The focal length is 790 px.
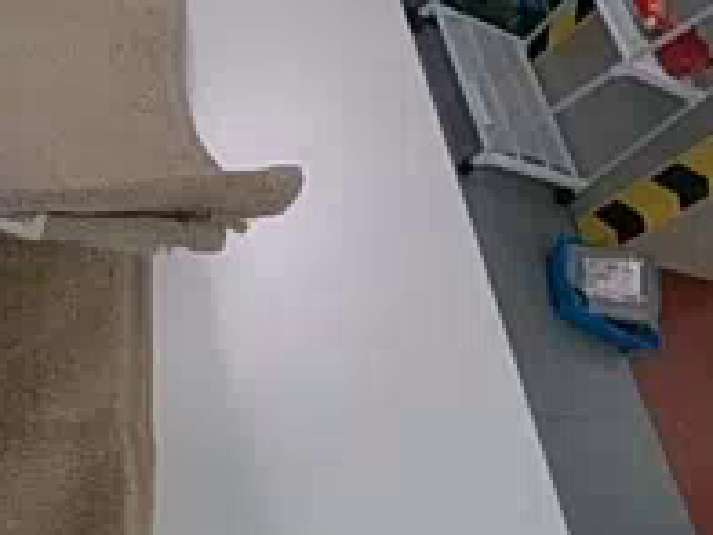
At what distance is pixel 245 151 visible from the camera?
409mm

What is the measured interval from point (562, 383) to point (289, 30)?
1581 mm

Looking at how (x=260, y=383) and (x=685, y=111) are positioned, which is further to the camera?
(x=685, y=111)

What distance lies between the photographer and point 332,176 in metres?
0.443

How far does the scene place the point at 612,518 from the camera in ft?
5.932

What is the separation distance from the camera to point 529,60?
2.528 m

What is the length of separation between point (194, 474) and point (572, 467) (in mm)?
1621

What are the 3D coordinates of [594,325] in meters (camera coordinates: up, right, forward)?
(-0.137, 0.573, 2.046)

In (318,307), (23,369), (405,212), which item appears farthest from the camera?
(405,212)

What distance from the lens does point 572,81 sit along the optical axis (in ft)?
7.876

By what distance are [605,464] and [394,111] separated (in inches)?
61.40

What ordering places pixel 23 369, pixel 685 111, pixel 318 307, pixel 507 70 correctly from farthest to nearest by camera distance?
1. pixel 507 70
2. pixel 685 111
3. pixel 318 307
4. pixel 23 369

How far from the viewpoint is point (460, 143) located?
2.162 meters

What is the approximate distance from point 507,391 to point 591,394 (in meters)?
1.614

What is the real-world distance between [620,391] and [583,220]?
0.494m

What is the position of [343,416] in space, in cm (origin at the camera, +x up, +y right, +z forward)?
(-6.7, -0.7, 36.9)

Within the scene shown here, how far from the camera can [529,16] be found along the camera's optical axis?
2570 millimetres

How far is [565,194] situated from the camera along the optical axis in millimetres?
2337

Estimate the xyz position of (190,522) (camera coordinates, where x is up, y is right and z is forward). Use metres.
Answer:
(-0.095, -0.063, 0.298)

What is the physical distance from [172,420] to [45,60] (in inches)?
6.71

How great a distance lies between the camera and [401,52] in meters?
0.556

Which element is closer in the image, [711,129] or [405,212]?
[405,212]

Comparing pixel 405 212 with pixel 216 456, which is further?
pixel 405 212
